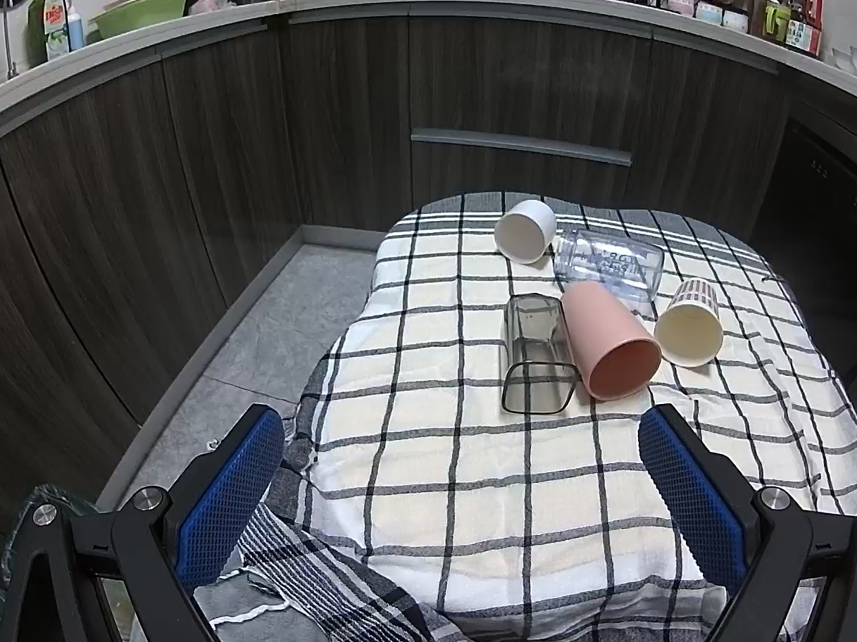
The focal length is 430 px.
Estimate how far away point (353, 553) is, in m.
0.256
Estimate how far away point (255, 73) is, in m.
0.949
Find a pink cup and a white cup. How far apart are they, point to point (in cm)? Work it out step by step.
Pink cup: at (597, 329), depth ≈ 36.9 cm
White cup: at (522, 234), depth ≈ 52.7 cm
Offset across the image ≈ 11.1 cm
Depth offset = 52.7 − 36.9 = 15.8 cm
Distance = √(offset across the image² + depth offset²) = √(11.1² + 15.8²) = 19.3 cm
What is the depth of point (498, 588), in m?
0.242
